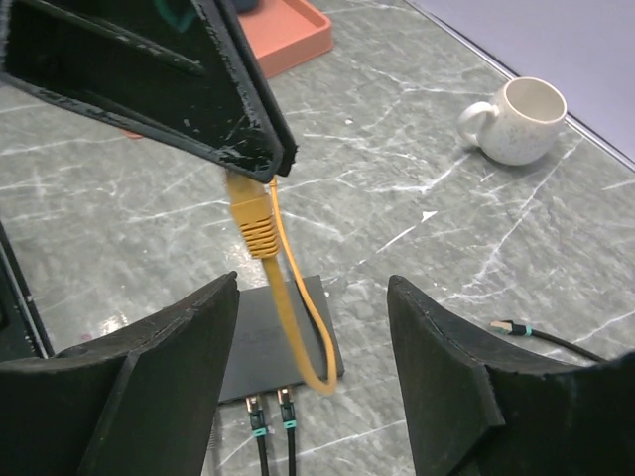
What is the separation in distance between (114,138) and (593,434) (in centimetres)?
58.2

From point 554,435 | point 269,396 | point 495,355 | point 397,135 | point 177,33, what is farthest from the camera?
point 397,135

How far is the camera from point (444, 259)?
451mm

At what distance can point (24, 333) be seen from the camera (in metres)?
0.38

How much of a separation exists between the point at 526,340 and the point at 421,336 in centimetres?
37.8

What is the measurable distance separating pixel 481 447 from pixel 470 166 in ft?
1.66

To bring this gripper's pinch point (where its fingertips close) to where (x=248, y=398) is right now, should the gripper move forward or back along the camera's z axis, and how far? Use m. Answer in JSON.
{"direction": "forward", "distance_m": 0.203}

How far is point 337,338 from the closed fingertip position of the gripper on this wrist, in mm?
266

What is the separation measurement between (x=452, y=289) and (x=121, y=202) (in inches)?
15.72

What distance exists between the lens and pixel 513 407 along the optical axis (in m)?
0.05

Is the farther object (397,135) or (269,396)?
(397,135)

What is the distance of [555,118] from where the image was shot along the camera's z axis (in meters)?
0.47

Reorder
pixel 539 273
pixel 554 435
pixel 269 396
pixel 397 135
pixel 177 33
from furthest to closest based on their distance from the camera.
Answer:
pixel 397 135
pixel 539 273
pixel 269 396
pixel 177 33
pixel 554 435

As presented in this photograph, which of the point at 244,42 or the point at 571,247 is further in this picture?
the point at 571,247

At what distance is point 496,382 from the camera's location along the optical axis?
0.06 m

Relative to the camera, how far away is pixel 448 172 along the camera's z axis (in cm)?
51.4

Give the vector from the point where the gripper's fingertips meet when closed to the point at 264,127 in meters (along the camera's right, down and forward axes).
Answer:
(-0.014, -0.053, -0.027)

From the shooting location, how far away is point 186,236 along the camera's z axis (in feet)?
1.47

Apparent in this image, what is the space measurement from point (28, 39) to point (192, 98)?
44mm

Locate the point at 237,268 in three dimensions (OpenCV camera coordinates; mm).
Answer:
(-96, 36, 431)

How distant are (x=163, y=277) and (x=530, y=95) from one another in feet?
1.62

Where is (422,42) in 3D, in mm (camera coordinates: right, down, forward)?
(162, -324, 648)

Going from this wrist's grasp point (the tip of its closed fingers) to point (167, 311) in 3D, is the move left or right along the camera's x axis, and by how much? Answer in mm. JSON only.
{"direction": "left", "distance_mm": 37}

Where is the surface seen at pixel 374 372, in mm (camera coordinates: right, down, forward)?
(49, 135, 385)

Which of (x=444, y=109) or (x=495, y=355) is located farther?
(x=444, y=109)

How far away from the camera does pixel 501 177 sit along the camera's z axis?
1.691 ft

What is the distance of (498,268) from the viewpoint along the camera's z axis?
44.9 cm
